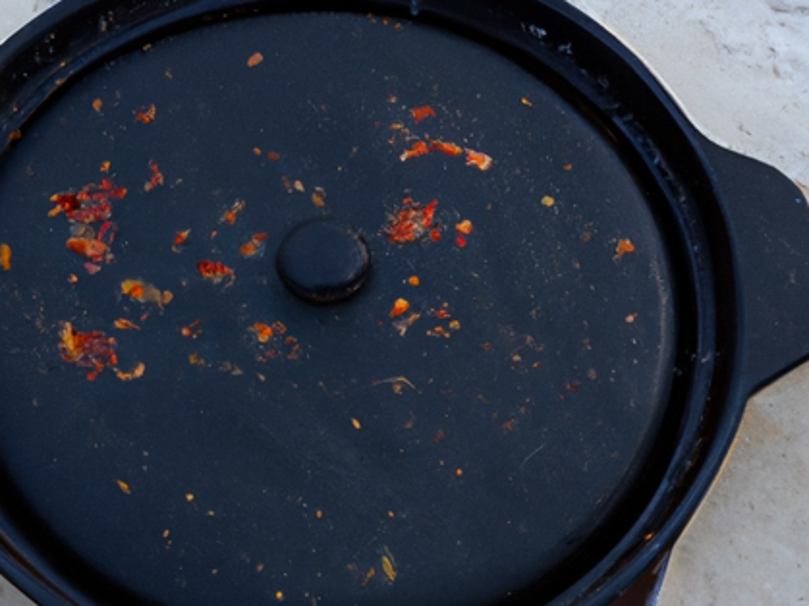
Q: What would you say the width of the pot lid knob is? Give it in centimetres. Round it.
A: ~4 cm
